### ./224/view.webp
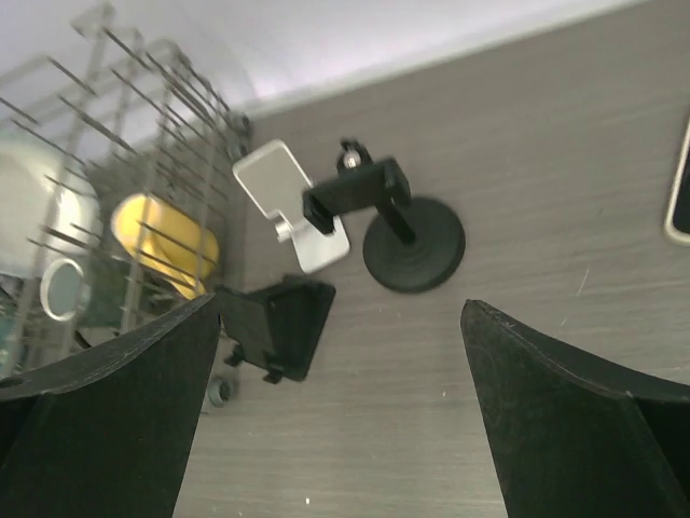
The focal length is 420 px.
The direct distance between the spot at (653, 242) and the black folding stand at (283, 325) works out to 13.9 in.
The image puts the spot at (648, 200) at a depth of 15.3 in.
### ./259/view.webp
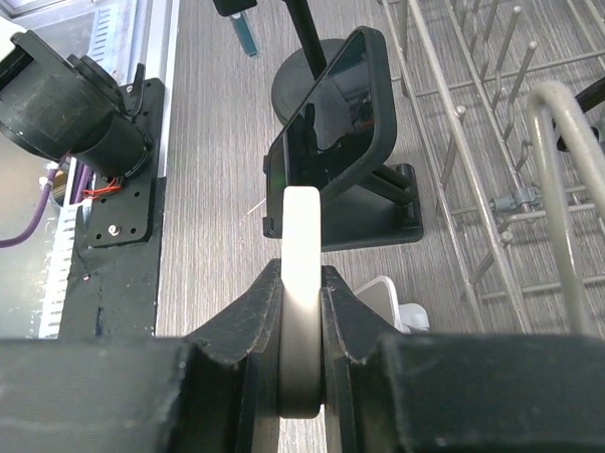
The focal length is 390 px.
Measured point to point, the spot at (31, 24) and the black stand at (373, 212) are 22.8 in apart.
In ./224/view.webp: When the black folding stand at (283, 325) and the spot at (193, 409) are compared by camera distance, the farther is the black folding stand at (283, 325).
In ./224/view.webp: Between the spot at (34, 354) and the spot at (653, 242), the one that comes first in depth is the spot at (653, 242).
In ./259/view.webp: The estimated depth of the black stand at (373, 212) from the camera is 13.0 in.
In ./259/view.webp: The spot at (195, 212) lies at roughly 15.2 in from the camera.
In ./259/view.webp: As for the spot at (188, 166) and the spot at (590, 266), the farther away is the spot at (188, 166).
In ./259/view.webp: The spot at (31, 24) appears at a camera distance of 22.3 in.
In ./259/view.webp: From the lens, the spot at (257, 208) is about 14.6 in away.
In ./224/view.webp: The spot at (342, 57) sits 22.9 in from the camera.
